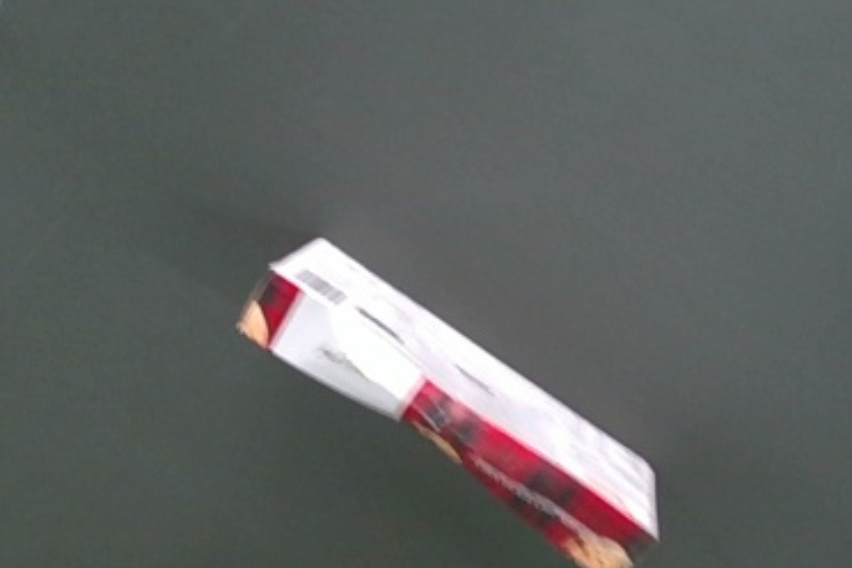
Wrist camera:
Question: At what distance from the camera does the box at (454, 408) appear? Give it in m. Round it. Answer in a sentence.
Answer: The range from the camera to the box at (454, 408) is 0.45 m.

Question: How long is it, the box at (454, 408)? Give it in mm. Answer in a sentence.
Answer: The estimate for the length of the box at (454, 408) is 242 mm.

